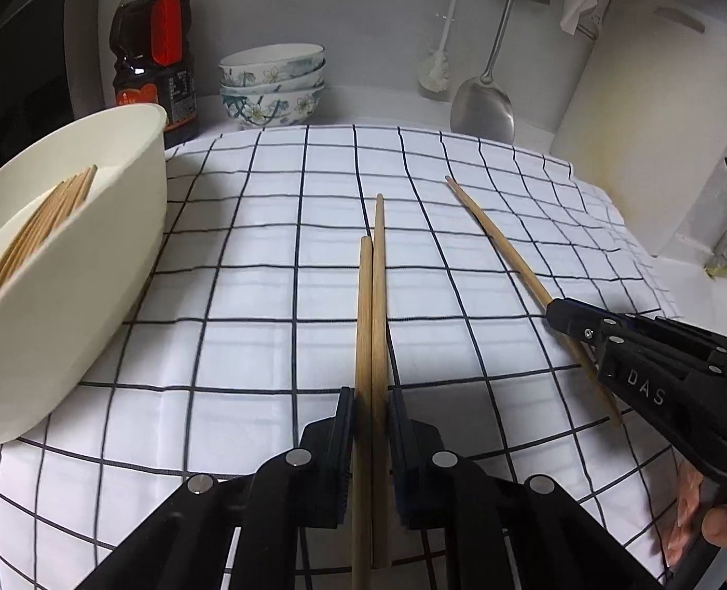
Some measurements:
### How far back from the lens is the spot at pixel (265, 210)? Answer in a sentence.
The distance from the camera to the spot at pixel (265, 210) is 0.216 m.

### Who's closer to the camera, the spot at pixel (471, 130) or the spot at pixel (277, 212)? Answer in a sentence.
In the depth comparison of the spot at pixel (471, 130) and the spot at pixel (277, 212), the closer one is the spot at pixel (277, 212).

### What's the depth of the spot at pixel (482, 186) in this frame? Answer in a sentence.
The distance from the camera to the spot at pixel (482, 186) is 0.288 m.

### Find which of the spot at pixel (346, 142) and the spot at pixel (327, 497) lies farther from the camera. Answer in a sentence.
Of the spot at pixel (346, 142) and the spot at pixel (327, 497), the one sitting further away is the spot at pixel (346, 142).

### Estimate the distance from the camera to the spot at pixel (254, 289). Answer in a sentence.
The image puts the spot at pixel (254, 289) at a depth of 0.168 m.

